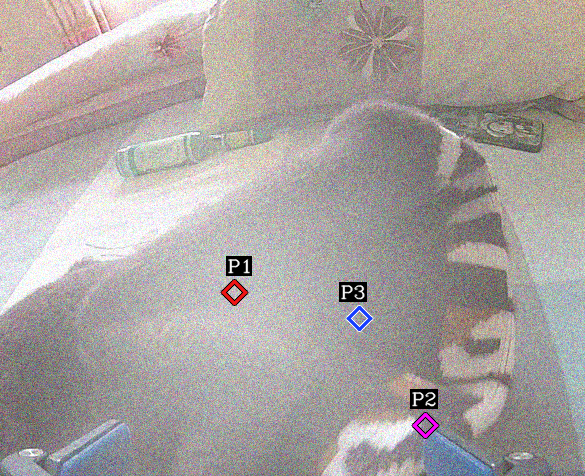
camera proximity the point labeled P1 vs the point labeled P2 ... The point labeled P2.
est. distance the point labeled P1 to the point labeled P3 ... 81 millimetres.
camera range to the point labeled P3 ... 281 millimetres.
